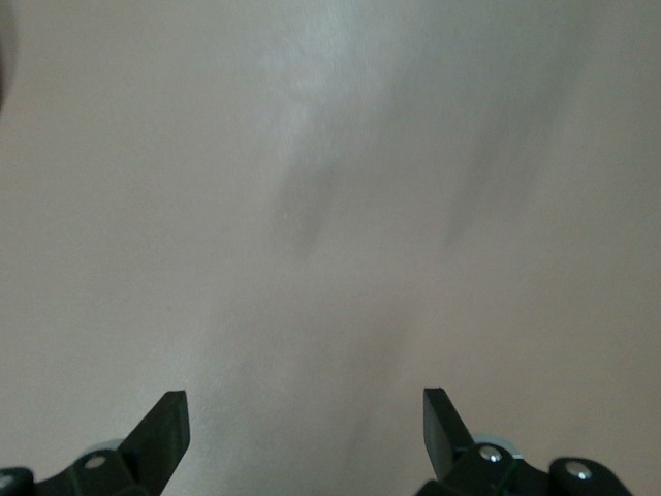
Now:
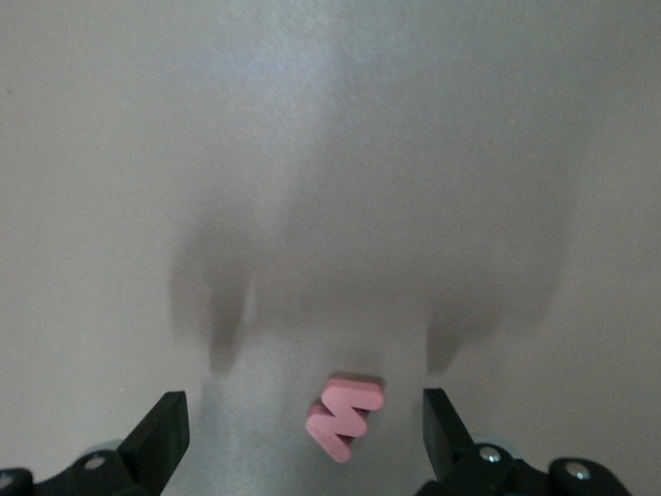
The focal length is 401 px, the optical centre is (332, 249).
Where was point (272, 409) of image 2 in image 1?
out of view
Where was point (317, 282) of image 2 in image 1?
[316, 450]
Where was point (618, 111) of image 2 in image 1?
[502, 392]
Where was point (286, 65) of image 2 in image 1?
[329, 329]
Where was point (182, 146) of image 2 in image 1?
[258, 358]
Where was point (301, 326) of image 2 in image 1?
[300, 472]
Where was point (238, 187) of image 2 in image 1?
[284, 388]
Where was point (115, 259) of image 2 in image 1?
[199, 412]
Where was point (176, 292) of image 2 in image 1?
[231, 439]
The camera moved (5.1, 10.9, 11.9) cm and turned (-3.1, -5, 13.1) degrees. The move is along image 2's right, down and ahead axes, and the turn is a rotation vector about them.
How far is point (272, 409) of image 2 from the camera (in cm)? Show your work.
In image 1: out of view, so can't triangulate
Depth by eye ≈ 17.8 cm
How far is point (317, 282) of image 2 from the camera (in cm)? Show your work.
In image 1: (316, 450)
Lens distortion: small
Without the rotation = (316, 450) rotated by (3.1, 5, -13.1) degrees = (393, 419)
Shift in y = 419 − 282 = 137 px
Pixels from centre = 419 − 249 = 170 px
Depth = (focal length × move down − pixels from centre × move ahead) / shift = (401 × 10.9 − 170 × 11.9) / 137 = (4370.9 − 2023) / 137 = 2347.9 / 137 = 17.1 cm
